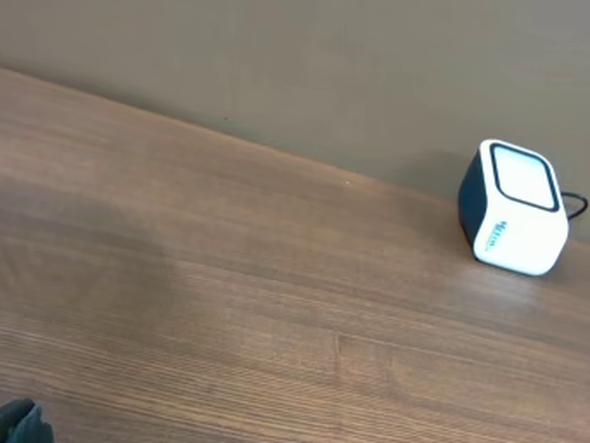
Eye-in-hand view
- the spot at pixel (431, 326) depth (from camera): 42.9cm
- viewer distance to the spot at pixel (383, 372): 36.8cm
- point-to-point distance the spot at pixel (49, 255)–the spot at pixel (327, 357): 19.3cm
